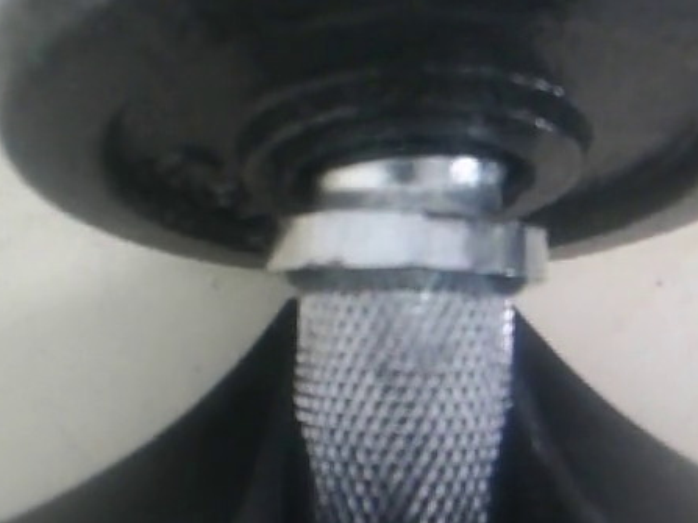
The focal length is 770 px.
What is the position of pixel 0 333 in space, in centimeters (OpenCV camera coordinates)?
(-5.7, 1.2, 13.3)

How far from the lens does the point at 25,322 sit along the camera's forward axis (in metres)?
0.134

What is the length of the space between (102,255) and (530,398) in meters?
0.082

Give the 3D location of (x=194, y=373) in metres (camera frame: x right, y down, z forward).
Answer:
(-0.026, 0.019, 0.136)

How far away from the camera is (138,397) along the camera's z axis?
0.134 meters

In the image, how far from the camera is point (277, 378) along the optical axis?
0.093 m

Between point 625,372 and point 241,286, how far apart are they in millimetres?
73

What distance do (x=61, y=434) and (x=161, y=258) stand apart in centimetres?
3.2

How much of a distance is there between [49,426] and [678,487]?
0.328 ft

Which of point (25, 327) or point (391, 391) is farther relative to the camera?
point (25, 327)

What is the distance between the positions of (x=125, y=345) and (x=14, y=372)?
0.017m

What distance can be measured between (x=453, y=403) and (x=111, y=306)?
0.074m

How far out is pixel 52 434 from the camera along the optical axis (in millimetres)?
132

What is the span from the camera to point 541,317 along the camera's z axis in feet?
0.470

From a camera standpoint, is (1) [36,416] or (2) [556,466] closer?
(2) [556,466]

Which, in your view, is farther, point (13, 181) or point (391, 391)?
point (13, 181)

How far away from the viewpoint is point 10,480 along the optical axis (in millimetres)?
130

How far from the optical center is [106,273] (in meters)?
0.136

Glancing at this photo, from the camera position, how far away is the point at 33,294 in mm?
135

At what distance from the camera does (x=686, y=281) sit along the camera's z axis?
146 millimetres

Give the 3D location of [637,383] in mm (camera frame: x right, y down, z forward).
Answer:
(54, 23, 143)
